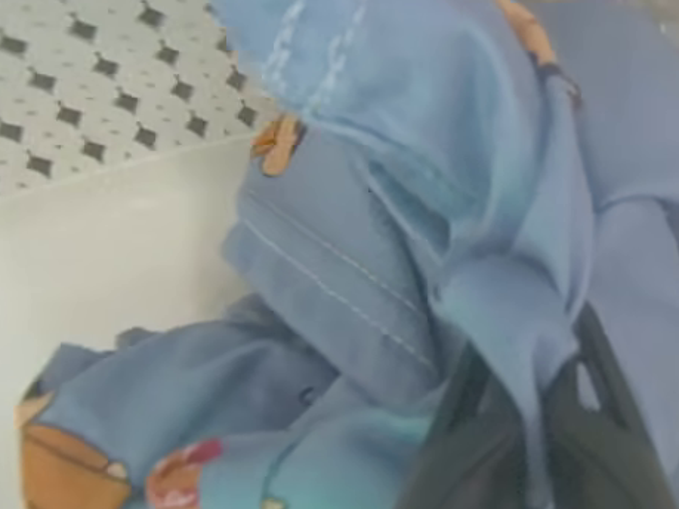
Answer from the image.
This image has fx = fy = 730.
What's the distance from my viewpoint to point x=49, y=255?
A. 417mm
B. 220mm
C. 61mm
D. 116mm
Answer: B
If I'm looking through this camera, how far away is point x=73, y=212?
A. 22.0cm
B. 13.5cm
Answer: A
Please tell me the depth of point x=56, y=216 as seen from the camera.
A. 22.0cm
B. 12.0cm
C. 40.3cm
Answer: A
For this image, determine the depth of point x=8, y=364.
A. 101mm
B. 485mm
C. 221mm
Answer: C
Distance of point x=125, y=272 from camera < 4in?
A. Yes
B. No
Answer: B
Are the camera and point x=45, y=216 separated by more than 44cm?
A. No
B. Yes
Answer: A
